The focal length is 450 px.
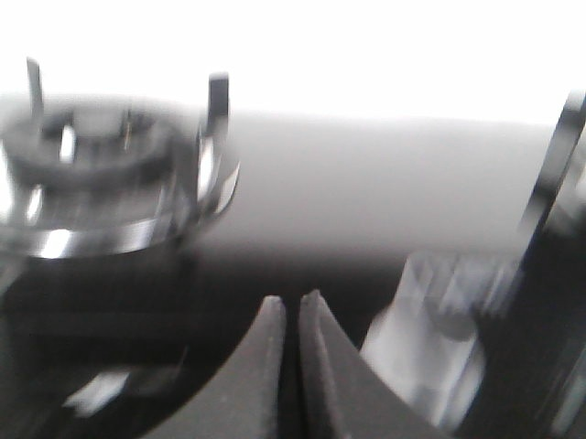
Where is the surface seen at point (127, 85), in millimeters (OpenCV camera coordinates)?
(-211, -145, 573)

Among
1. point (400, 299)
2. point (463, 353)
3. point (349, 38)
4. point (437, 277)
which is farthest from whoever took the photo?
point (349, 38)

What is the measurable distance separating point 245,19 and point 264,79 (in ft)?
0.246

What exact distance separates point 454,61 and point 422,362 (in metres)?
0.510

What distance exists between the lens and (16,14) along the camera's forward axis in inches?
21.31

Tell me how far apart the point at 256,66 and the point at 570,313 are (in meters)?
0.467

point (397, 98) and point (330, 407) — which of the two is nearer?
point (330, 407)

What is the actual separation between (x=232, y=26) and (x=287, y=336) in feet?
1.756

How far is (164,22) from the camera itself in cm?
55.9

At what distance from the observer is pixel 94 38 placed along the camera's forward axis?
56.1 centimetres

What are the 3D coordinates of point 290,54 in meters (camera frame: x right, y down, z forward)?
(-0.004, -0.189, 0.588)

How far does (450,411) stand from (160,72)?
0.529 m

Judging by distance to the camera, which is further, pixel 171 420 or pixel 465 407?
pixel 465 407

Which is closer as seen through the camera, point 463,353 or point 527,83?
point 463,353

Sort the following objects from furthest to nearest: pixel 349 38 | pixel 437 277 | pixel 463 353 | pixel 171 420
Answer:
pixel 349 38
pixel 437 277
pixel 463 353
pixel 171 420

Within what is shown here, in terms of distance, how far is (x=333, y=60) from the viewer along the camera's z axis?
0.594 m

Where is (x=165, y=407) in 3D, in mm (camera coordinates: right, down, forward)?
(-45, 72, 157)

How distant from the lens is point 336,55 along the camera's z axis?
1.940ft

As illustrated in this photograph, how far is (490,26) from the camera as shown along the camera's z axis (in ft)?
1.903

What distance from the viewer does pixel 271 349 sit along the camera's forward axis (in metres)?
0.084

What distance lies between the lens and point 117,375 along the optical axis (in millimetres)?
166

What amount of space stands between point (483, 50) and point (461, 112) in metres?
0.087

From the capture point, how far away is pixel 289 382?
0.100 meters
